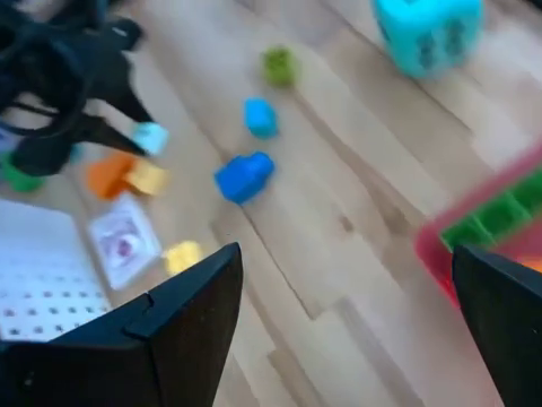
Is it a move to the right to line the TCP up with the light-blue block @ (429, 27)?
Yes.
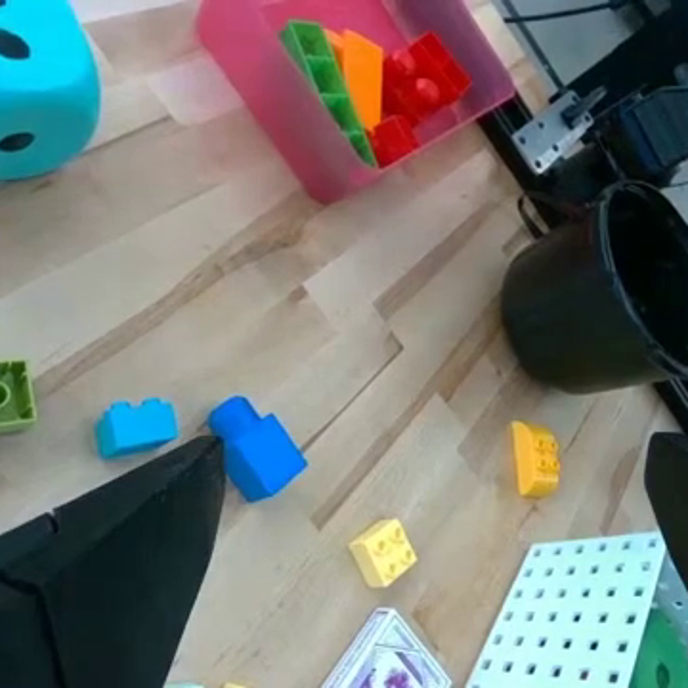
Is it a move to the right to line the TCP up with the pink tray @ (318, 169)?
No.
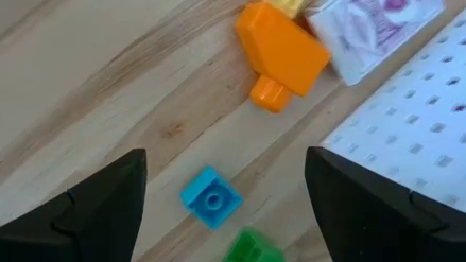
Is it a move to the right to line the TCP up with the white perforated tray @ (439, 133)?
Yes.
